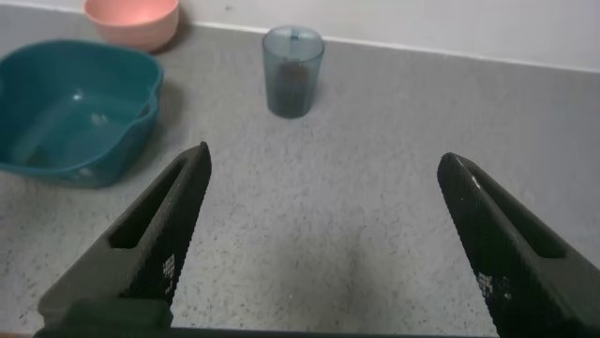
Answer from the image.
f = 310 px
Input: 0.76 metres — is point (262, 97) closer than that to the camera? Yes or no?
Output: Yes
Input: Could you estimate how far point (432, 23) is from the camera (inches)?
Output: 22.5 inches
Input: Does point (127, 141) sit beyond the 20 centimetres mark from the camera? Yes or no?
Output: Yes
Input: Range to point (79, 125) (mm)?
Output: 431 millimetres
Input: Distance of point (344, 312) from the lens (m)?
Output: 0.313 metres
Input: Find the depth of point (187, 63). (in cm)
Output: 53.5 centimetres
